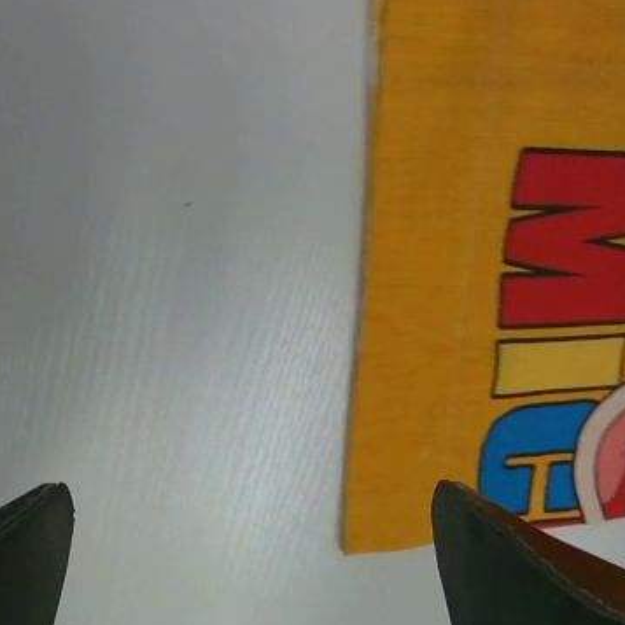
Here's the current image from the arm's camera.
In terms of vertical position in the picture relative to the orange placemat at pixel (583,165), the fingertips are further down.
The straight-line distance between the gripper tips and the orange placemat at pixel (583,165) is 235 mm.
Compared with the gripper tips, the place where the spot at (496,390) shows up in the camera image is higher.
